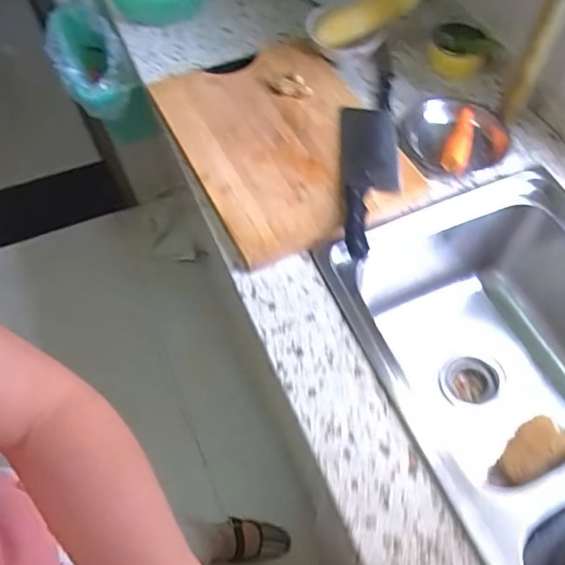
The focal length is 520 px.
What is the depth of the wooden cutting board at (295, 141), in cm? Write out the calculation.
Endpoints: (198, 70), (300, 252)
Real size ≈ 32.1 cm
Size in pixels = √((300 - 198)² + (252 - 70)²) = 209 px
Distance = focal length · real size / size in pixels = 520 · 32.1 / 209 = 79.9 cm
